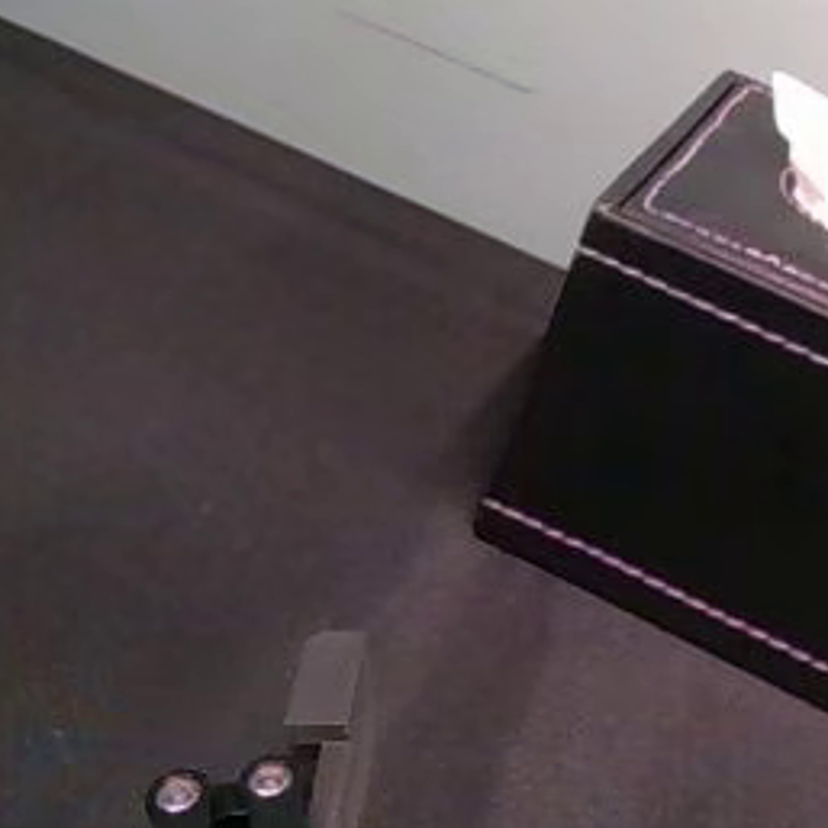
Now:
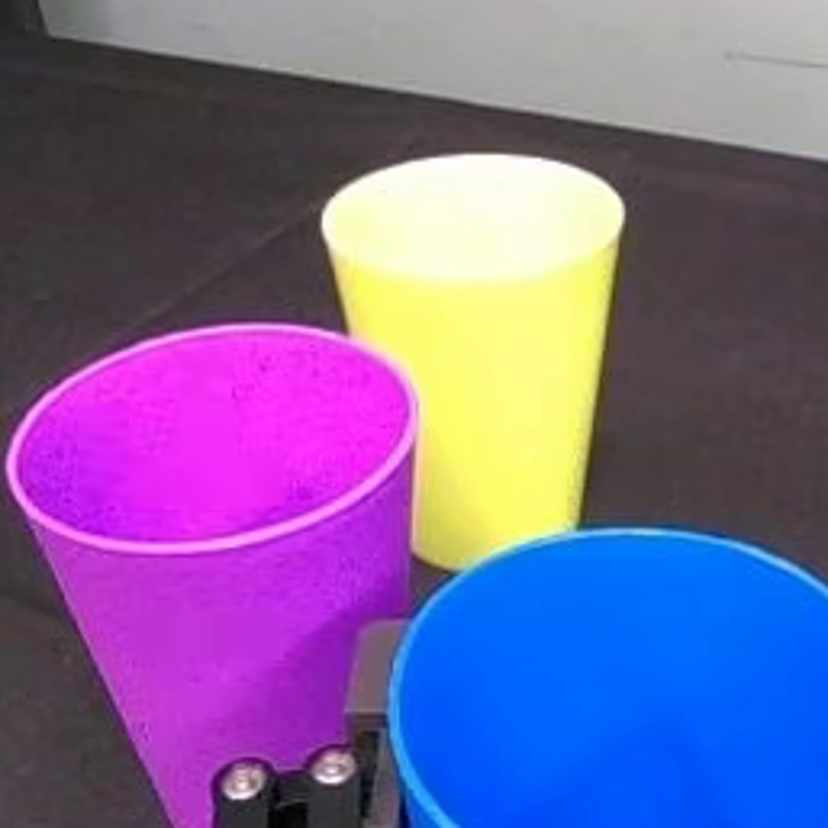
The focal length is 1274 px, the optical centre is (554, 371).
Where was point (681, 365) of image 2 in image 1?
[80, 421]
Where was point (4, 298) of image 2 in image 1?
out of view
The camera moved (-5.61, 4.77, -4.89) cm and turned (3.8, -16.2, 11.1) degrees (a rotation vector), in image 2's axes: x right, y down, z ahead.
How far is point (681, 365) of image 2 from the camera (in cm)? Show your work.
Match in image 1: (80, 421)
Lens distortion: small
Without the rotation = (80, 421) rotated by (-3.8, 16.2, -11.1) degrees = (482, 553)
Shift in x = 482 - 681 = -199 px
Pixels from centre = 482 - 554 = -72 px
Depth = (focal length · move right - pixels from centre · move ahead) / shift = (1274 · (-5.61) - (-72) · (-4.89)) / (-199) = (-7147.14 - 352.08) / (-199) = -7499.22 / (-199) = 37.7 cm
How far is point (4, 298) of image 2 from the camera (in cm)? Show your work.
Match in image 1: out of view, so can't triangulate
Depth ≈ 41.3 cm
